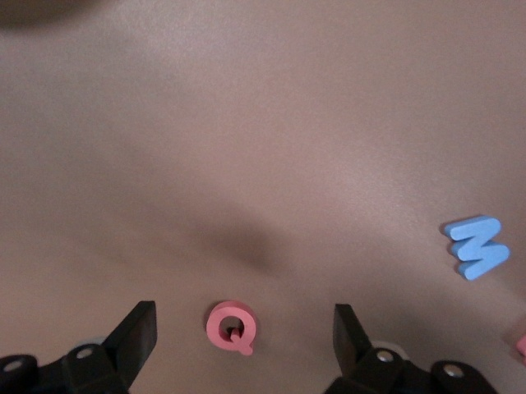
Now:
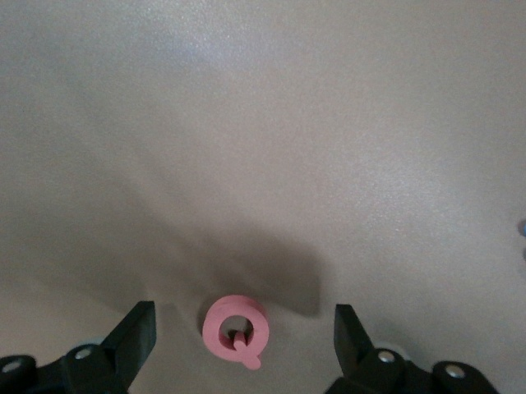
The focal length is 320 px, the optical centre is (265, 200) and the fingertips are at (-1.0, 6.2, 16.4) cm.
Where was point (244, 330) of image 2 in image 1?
[239, 327]
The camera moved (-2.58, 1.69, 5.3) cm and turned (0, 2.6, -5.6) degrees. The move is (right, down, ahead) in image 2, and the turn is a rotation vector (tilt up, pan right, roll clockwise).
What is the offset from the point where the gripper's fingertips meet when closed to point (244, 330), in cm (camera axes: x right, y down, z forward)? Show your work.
Same point in image 1: (239, 327)
Lens distortion: small
Corrected for the turn = (239, 327) rotated by (0, -2.6, 5.6) degrees = (212, 324)
Parallax in x = 212 - 244 = -32 px
Pixels from centre = 212 - 265 = -53 px
Depth = (focal length × move right - pixels from centre × move ahead) / parallax = (320 × (-2.58) - (-53) × 5.3) / (-32) = (-825.6 - (-280.9)) / (-32) = -544.7 / (-32) = 17.0 cm
Right of the camera = (x - centre x) × depth / focal length = (244 - 265) × 17.0 / 320 = -1.1 cm
Down from the camera = (y - centre y) × depth / focal length = (330 - 200) × 17.0 / 320 = 6.9 cm
Offset = (right, down, depth) - fingertips = (-1.1, 6.9, 17.0) - (-1.0, 6.2, 16.4) = (-0.1, 0.7, 0.6) cm
Between the fingers? maybe
